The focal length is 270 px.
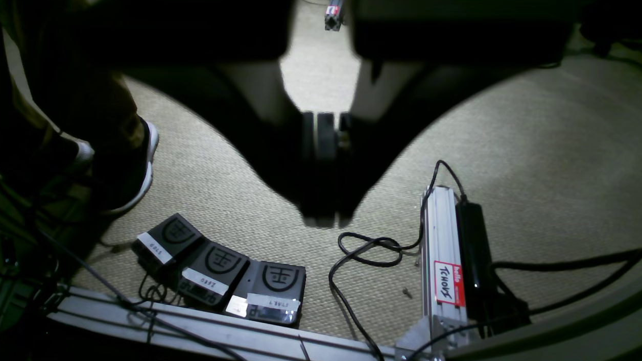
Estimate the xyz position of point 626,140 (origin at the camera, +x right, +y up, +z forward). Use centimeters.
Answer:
(95.5, 12.4, 84.0)

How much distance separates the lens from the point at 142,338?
0.451 meters

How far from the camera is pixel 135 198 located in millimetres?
639

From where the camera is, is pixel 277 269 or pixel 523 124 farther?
pixel 523 124

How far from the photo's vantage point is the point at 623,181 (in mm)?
744

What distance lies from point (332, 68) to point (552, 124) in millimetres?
746

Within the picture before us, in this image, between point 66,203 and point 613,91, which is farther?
point 613,91

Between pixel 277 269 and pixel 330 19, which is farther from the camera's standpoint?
pixel 330 19

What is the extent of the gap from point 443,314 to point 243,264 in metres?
0.377

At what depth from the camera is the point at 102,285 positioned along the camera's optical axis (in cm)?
52.4

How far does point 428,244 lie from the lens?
0.560 meters

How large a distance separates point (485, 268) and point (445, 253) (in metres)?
0.068

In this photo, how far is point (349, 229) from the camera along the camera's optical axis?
0.632 m

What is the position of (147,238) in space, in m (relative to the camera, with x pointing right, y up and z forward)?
(-0.351, -0.118, 0.554)

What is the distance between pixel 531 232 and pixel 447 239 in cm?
24.8

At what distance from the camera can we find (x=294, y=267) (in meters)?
0.548

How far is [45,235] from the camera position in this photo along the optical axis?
0.498 m

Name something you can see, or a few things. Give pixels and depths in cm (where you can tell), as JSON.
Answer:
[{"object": "white sole", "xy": [149, 175], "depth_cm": 68.7}, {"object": "looped black cable", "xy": [370, 251]}]
